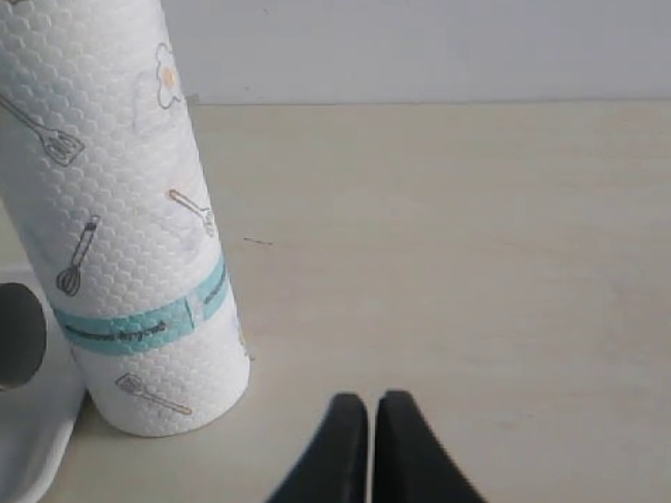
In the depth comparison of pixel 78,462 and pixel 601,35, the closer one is pixel 78,462.
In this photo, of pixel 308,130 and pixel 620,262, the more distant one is pixel 308,130.
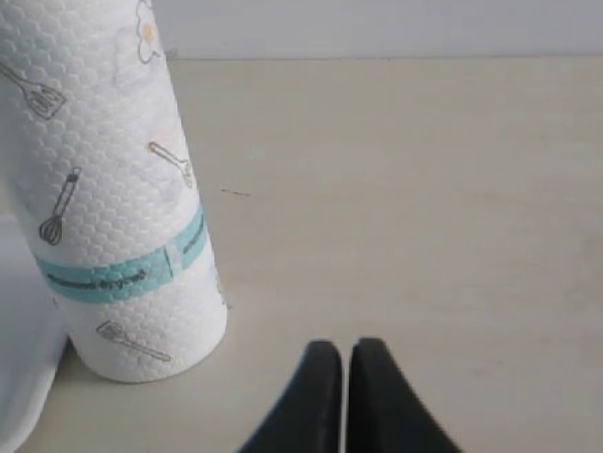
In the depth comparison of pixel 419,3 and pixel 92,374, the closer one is pixel 92,374.
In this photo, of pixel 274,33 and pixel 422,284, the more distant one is pixel 274,33.
